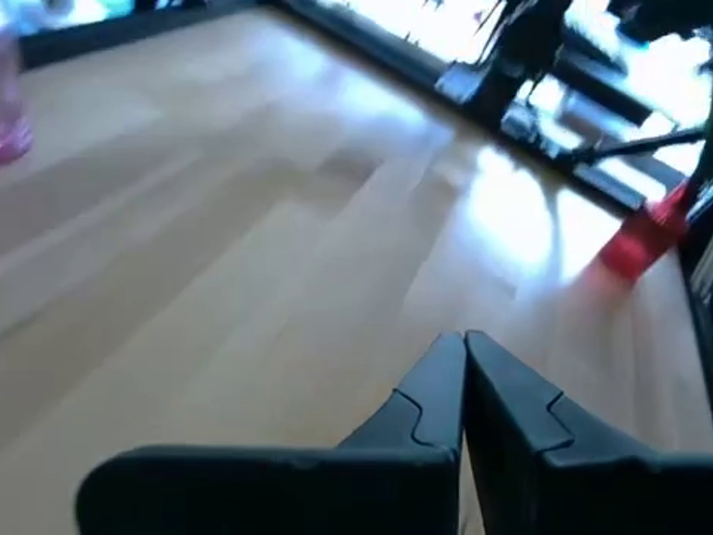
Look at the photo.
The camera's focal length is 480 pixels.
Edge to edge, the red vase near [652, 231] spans 6.0 centimeters.
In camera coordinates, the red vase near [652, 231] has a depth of 57.8 centimeters.
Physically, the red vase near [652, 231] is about 12.3 centimeters in length.
